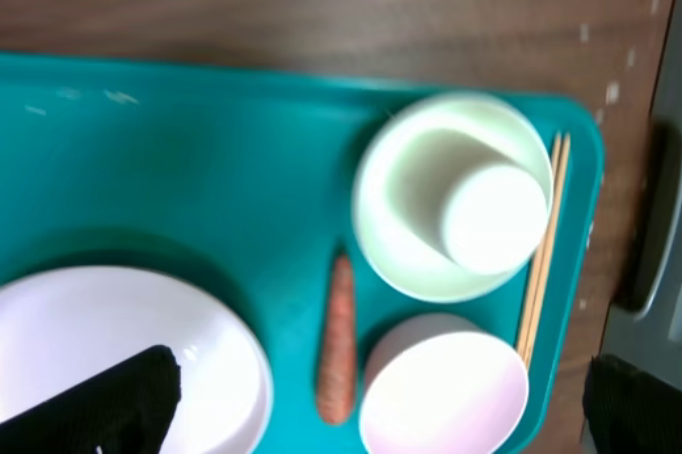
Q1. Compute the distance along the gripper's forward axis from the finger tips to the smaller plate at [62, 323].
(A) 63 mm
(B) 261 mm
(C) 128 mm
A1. C

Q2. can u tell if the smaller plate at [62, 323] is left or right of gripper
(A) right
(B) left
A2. B

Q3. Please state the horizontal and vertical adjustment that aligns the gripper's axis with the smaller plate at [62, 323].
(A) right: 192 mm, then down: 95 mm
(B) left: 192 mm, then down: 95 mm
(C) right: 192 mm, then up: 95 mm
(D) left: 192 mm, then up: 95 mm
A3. B

